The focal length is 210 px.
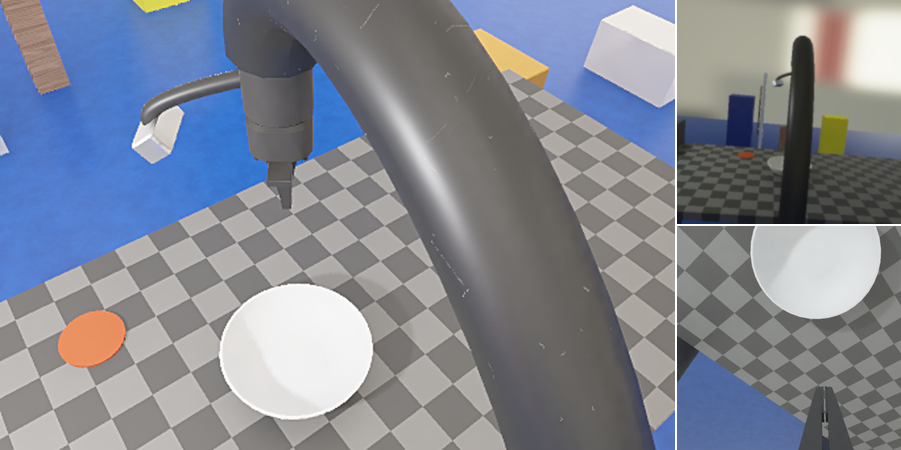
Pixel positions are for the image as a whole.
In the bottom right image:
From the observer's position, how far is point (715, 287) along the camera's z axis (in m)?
0.411

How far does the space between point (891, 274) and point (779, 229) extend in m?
0.204

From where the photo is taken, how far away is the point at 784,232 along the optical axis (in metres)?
0.332

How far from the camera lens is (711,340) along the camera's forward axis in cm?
48.7

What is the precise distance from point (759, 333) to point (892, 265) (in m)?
0.290

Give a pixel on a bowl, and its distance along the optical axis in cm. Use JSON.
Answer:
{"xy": [815, 267], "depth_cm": 36.0}

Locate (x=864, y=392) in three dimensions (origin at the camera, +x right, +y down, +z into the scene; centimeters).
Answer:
(20.0, 14.6, 54.0)

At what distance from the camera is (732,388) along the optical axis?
170.4 centimetres

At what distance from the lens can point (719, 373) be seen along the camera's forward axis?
1.617 metres

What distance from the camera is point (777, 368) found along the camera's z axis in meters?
0.517

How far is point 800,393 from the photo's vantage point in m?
0.563

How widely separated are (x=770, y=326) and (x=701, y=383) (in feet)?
4.709

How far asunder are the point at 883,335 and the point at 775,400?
0.334m

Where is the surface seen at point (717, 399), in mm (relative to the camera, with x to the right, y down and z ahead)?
(-557, 487, 1796)

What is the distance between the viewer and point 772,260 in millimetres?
353
